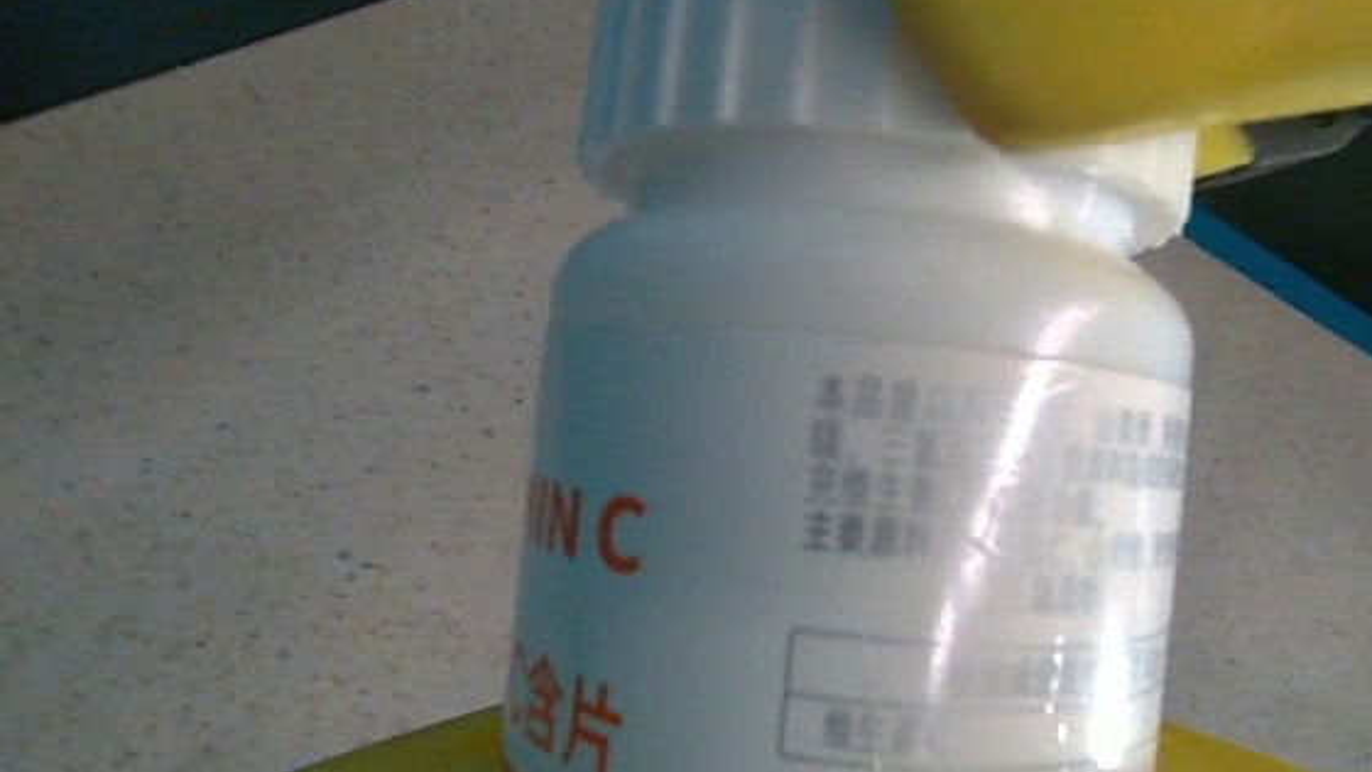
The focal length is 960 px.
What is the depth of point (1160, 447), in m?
0.06
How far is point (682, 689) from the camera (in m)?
0.05
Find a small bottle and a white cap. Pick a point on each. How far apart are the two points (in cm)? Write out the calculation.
Small bottle: at (836, 692), depth ≈ 5.2 cm
White cap: at (743, 6), depth ≈ 5.5 cm
Offset in the image plane ≈ 3.9 cm
Depth offset = 5.5 − 5.2 = 0.3 cm
Straight-line distance = √(offset in the image plane² + depth offset²) = √(3.9² + 0.3²) = 3.9 cm
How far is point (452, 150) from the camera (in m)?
0.47
